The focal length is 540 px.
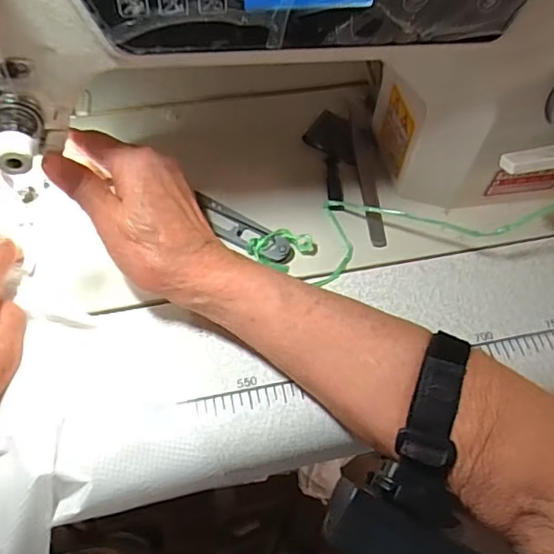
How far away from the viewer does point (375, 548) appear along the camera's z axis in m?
0.237

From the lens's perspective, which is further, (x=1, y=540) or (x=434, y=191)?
(x=434, y=191)

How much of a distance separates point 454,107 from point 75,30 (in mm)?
208

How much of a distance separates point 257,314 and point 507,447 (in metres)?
0.136

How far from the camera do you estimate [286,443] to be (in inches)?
12.04

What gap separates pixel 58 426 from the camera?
288mm

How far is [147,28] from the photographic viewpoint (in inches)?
8.83

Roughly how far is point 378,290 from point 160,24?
0.670 ft

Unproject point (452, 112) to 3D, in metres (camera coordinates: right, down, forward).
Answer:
(0.104, -0.098, 0.319)

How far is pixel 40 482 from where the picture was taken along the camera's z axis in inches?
10.78

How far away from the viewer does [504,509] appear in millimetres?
252

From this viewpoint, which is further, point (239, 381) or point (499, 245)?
point (499, 245)

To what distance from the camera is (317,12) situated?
0.233 m

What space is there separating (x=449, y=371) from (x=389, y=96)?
207 mm

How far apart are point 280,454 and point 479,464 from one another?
109 mm

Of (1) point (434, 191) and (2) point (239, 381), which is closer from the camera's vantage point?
(2) point (239, 381)

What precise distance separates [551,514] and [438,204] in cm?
21.3

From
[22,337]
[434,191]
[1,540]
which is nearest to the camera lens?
[1,540]

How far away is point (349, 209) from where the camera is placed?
381 millimetres

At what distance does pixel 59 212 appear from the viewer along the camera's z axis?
1.206ft

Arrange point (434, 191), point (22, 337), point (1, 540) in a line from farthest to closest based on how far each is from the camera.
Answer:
point (434, 191) → point (22, 337) → point (1, 540)

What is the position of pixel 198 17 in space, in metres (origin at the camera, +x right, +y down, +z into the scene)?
(-0.033, -0.108, 0.225)

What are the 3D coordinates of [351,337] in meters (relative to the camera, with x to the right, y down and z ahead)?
(0.038, 0.031, 0.276)
